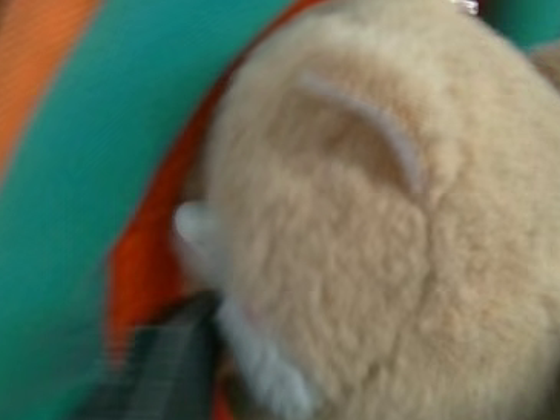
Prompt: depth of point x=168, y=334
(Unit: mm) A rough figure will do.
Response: Approximately 79 millimeters.

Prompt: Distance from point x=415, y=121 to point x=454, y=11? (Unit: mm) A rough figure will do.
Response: About 21 millimeters.

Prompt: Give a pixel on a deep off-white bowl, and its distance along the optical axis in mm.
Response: This image doesn't seem to have a deep off-white bowl in it.

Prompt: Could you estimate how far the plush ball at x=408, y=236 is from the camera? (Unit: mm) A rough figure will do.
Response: Roughly 72 millimeters.

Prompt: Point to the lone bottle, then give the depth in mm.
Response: This image doesn't seem to have a lone bottle in it.

